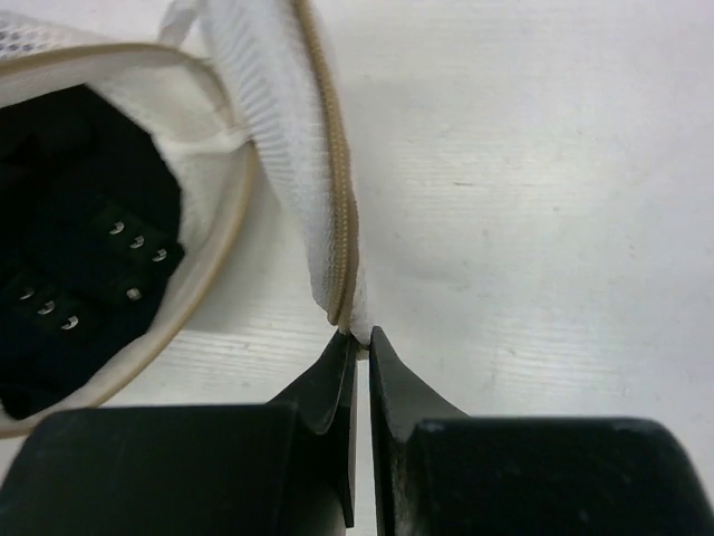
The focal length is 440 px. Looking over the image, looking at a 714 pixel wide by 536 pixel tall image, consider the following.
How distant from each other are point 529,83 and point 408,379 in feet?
0.670

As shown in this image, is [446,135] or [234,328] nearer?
[446,135]

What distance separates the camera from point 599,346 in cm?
24.4

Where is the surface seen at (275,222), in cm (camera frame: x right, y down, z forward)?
(-5.5, -3.1, 26.4)

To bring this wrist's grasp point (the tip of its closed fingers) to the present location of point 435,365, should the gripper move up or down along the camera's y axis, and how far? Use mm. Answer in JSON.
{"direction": "down", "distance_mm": 35}

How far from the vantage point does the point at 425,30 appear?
24.4 centimetres

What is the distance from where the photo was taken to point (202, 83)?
0.213 meters

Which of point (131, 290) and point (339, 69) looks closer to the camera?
point (131, 290)

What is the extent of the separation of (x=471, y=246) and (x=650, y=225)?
0.316 ft

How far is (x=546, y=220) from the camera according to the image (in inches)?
9.57

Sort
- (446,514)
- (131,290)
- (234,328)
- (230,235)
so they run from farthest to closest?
(234,328) → (230,235) → (131,290) → (446,514)

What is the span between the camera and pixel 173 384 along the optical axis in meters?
0.282

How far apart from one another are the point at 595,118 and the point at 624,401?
157mm

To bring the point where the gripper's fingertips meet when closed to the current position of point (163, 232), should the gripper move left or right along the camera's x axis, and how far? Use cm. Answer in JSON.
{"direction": "left", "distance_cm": 10.0}

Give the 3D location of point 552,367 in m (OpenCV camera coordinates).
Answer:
(0.106, 0.053, 0.249)

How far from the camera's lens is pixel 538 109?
23.9 cm

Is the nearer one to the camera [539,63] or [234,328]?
[539,63]

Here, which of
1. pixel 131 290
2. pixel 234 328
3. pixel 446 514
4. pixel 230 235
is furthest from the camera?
pixel 234 328

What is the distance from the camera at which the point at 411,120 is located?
0.249 m

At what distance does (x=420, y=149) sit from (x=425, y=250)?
0.058 metres

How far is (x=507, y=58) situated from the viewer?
0.239 metres

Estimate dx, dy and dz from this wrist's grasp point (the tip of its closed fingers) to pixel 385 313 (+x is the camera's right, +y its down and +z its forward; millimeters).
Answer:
(13, 5, 110)

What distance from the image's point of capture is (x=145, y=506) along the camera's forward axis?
3.0 cm

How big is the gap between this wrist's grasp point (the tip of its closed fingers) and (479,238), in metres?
0.125

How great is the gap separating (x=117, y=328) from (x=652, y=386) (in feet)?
0.941

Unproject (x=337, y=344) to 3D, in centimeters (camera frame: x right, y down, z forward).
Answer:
(-0.8, 2.0, 13.0)

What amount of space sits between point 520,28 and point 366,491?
283mm
